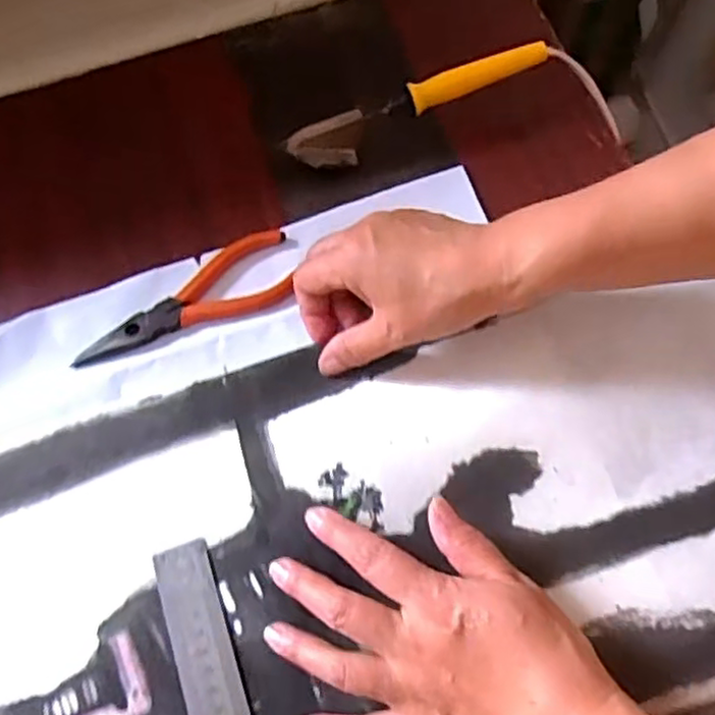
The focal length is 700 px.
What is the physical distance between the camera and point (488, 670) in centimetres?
30.6

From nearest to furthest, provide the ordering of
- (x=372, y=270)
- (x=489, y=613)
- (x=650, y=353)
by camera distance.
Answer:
(x=489, y=613)
(x=372, y=270)
(x=650, y=353)

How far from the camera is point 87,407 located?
42.5cm

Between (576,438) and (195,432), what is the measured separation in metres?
0.22

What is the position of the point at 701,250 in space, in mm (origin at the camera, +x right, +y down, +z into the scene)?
(169, -53, 345)

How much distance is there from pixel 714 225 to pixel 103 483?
0.35 meters

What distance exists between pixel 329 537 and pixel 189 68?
1.235ft

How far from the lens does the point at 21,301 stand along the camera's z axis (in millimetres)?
574

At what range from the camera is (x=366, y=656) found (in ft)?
1.09

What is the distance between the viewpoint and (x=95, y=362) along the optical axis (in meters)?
0.44

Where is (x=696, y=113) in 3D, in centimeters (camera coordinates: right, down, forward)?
(50.0, -35.9, 104.3)

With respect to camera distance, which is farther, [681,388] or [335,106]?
[335,106]

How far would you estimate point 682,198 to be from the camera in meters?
0.34

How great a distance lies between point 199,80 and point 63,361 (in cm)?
24.6

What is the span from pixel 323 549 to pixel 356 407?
0.09 m

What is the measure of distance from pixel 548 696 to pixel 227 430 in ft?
0.74

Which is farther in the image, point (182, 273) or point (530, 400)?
point (182, 273)

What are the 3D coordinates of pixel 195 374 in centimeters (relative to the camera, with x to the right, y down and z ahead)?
(-10.0, 1.1, 43.2)

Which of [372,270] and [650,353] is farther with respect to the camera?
[650,353]

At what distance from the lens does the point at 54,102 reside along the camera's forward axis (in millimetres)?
549

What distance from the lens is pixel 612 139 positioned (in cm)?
49.5

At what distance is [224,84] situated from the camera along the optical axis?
0.55m

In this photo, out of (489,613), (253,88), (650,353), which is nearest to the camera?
(489,613)
